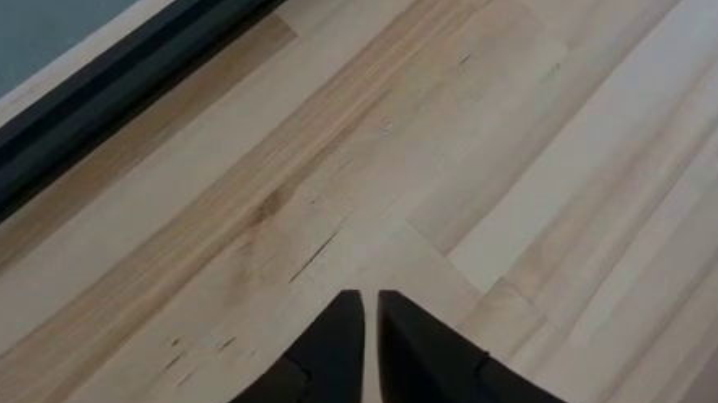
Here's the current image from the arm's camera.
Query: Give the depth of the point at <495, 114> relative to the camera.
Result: 249 mm
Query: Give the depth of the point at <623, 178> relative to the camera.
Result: 252 mm
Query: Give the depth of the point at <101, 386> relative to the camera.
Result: 185 mm
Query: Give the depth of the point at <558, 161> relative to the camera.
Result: 248 mm
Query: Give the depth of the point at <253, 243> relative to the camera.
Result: 210 mm
